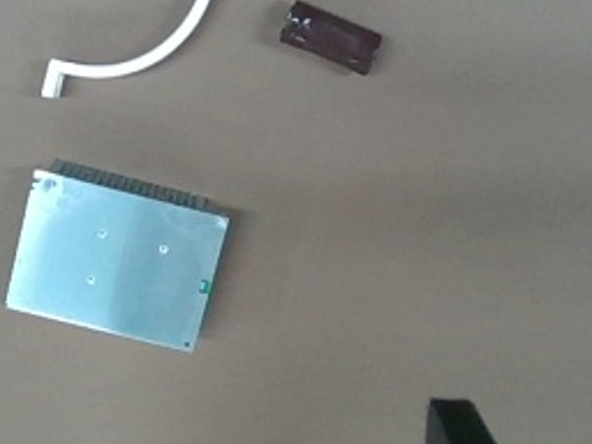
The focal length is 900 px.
Edge to edge, the silver box spans 0.13 m.
